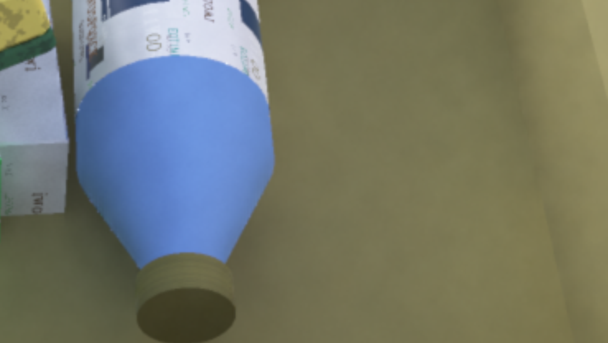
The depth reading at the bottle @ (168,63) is 23 inches.
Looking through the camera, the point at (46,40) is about 21 inches away.
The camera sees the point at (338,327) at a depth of 24 inches.
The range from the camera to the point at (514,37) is 27 inches.
